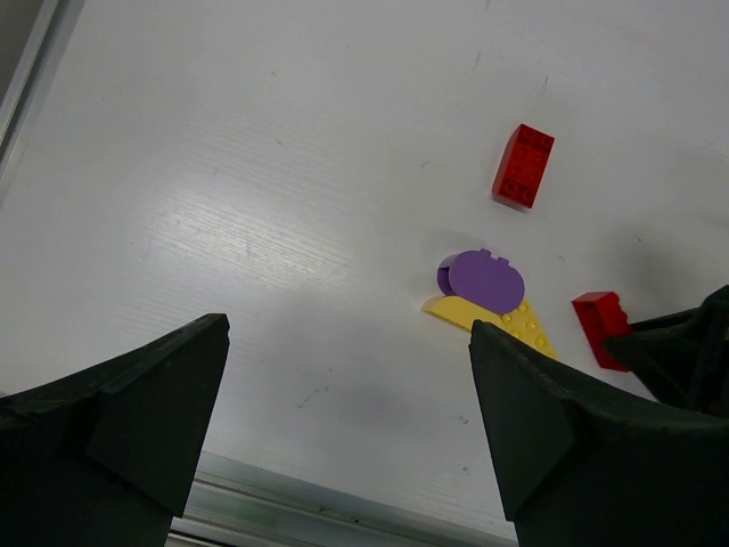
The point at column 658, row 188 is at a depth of 15.7 inches.
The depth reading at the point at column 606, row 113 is 15.6 inches.
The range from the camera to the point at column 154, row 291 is 13.4 inches.
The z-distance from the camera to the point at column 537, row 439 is 3.6 inches.
